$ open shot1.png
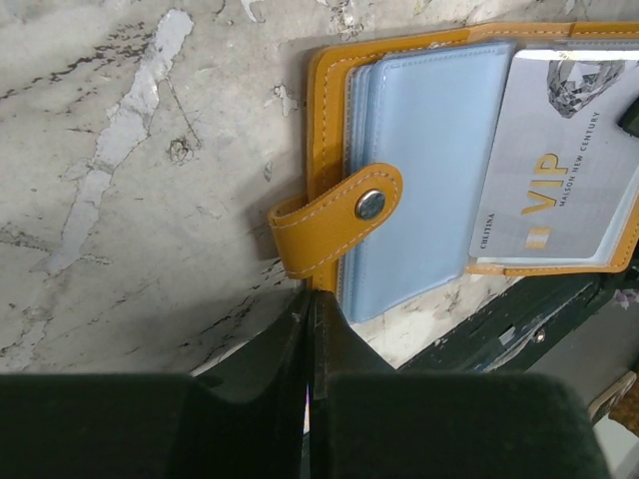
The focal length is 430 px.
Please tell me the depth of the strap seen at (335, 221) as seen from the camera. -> 11.7cm.
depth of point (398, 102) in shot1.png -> 11.8cm.
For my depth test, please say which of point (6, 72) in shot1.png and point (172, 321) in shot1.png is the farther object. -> Point (172, 321) in shot1.png.
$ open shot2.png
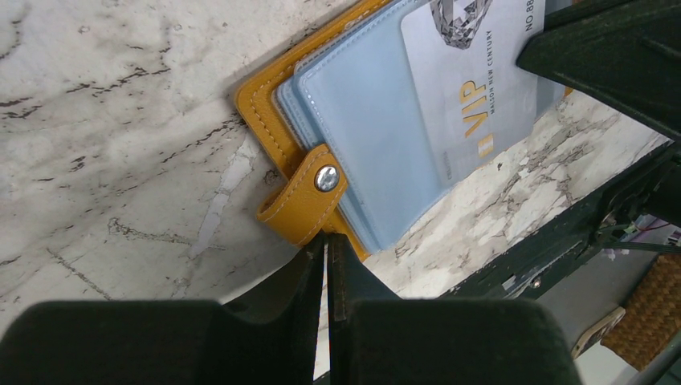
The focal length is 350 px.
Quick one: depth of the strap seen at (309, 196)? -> 11.7cm.
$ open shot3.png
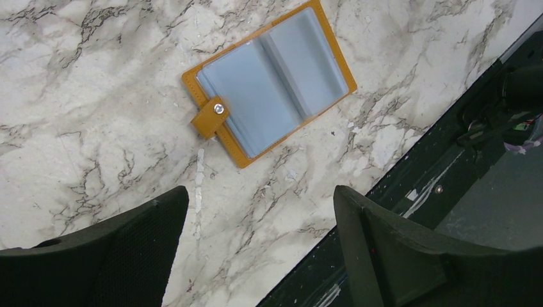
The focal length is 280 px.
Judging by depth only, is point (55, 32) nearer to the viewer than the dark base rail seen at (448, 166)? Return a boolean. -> True
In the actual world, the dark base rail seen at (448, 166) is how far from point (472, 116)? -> 7.6cm.
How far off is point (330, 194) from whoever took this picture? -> 32.4cm.
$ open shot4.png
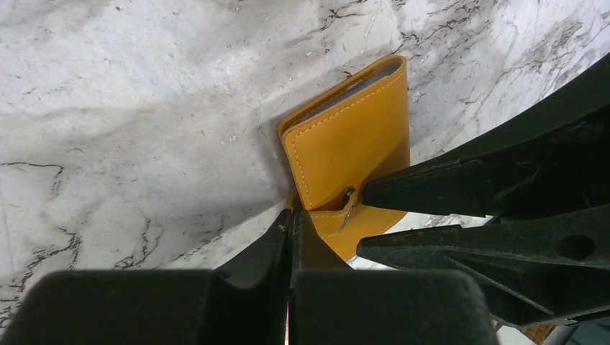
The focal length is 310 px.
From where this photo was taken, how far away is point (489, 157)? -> 13.1cm.
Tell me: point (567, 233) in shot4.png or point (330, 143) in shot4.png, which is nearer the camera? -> Point (567, 233) in shot4.png.
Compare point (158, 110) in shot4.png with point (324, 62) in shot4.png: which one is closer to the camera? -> Point (158, 110) in shot4.png.
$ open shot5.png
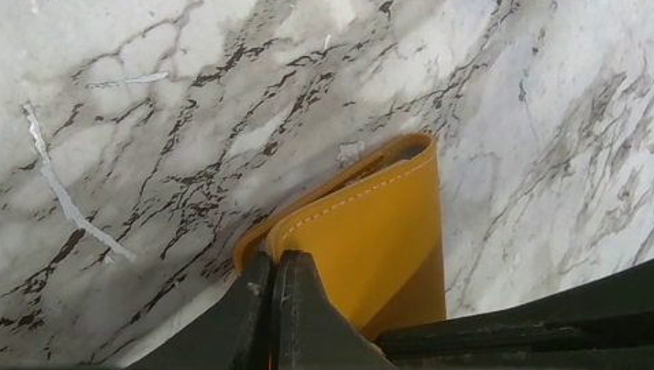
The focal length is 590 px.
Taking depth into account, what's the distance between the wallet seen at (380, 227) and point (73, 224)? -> 8.4cm.
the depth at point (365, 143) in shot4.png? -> 15.0cm.
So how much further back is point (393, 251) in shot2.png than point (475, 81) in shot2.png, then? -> 4.9cm.
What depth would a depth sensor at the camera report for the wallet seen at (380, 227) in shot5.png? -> 17.1cm.
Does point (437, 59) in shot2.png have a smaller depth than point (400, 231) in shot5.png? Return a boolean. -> True
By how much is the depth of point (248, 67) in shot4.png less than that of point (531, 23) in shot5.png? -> 11.2cm.
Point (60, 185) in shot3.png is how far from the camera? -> 22.7cm.
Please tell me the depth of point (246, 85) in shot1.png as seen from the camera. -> 10.4cm.
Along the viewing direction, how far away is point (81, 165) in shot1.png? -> 9.2cm.
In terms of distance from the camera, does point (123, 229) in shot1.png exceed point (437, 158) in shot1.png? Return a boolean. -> False
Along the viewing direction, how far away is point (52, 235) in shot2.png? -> 9.4cm.
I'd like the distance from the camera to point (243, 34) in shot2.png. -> 9.5cm.
